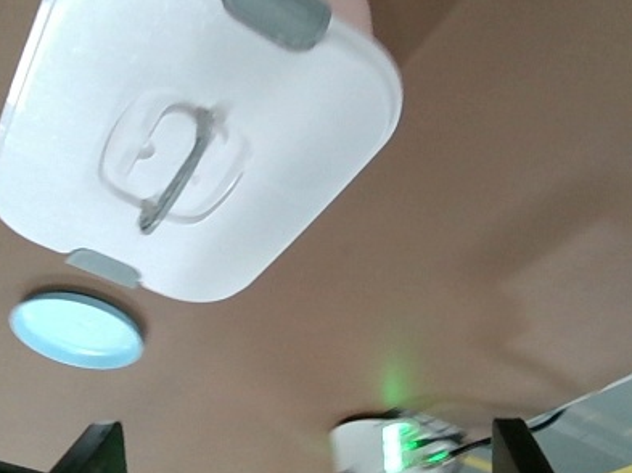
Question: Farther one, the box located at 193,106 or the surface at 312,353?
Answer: The surface at 312,353 is further.

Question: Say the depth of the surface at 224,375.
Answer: Approximately 1035 millimeters.

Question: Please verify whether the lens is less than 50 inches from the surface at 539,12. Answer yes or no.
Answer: Yes.

